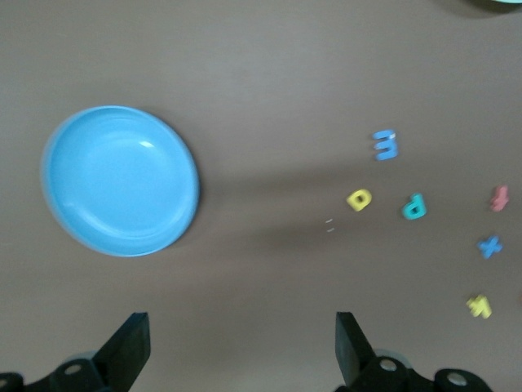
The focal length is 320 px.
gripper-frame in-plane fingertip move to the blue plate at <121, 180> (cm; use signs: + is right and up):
(-18.1, 6.4)
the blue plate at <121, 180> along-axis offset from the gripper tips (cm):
26.5
